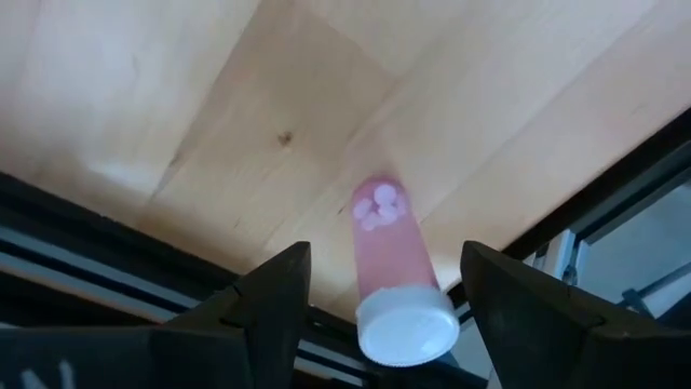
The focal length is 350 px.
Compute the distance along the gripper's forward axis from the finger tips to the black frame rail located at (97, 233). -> Approx. 2.6 cm
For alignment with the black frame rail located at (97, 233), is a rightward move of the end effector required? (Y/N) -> N
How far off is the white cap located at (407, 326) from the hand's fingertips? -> Approx. 2.3 cm
